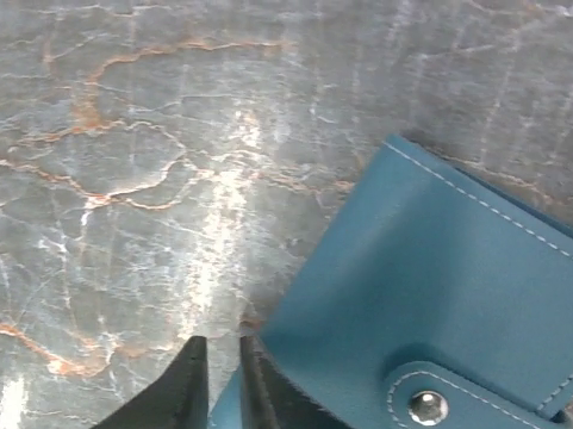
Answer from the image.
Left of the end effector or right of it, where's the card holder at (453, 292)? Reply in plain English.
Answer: The lateral correction needed for the card holder at (453, 292) is to the right.
